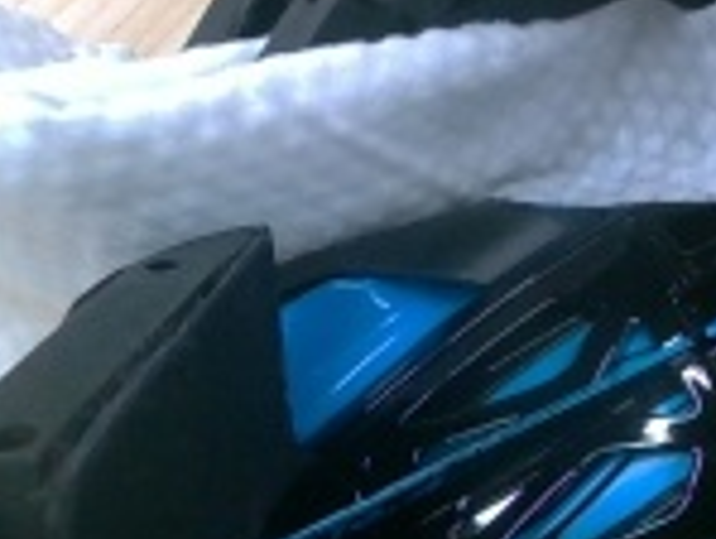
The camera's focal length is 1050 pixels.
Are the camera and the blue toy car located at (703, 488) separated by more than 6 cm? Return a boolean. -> True
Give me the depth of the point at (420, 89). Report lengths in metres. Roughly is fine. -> 0.10 m.
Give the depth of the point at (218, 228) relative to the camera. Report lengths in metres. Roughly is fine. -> 0.10 m.
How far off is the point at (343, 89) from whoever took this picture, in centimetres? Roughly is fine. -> 10 cm.
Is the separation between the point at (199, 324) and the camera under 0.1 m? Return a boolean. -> True
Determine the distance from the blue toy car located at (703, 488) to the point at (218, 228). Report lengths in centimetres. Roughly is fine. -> 5 cm.
